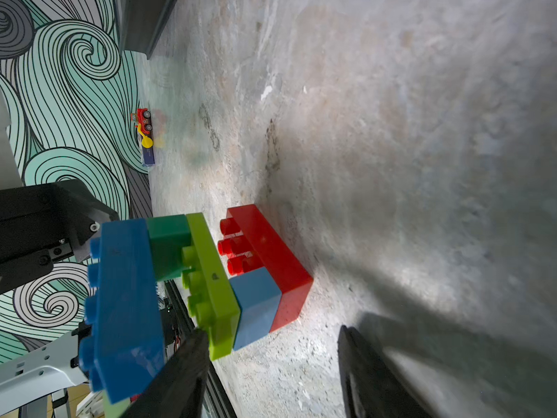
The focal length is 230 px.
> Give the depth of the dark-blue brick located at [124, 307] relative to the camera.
84 mm
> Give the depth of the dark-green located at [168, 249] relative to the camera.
117 mm
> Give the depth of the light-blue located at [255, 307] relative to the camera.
95 mm
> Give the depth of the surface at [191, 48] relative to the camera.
189 mm
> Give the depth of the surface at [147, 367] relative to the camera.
80 mm
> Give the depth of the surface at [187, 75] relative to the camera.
207 mm
